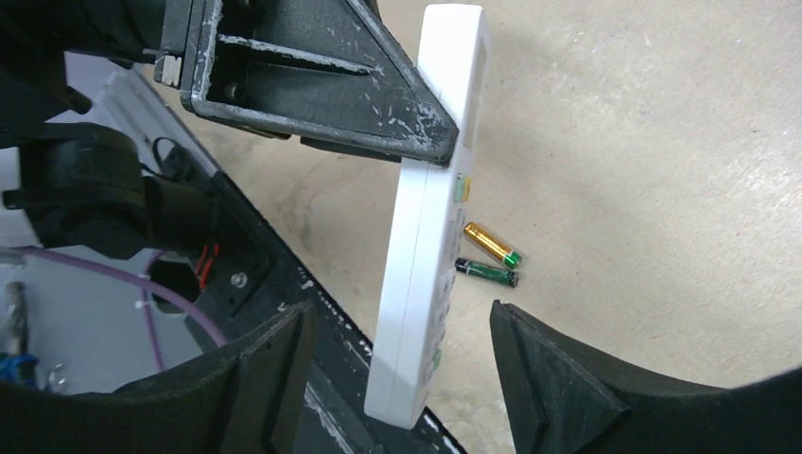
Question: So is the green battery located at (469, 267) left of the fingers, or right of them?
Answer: right

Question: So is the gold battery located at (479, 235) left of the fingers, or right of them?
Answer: right

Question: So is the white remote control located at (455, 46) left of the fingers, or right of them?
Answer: right

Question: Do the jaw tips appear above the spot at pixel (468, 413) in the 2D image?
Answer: yes

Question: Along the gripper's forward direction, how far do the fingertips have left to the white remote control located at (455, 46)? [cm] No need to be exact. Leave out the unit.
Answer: 5

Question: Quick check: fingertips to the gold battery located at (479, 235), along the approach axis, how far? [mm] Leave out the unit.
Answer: 106

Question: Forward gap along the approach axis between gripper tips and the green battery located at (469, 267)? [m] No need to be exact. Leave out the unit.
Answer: 0.09

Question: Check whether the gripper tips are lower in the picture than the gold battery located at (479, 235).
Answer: yes

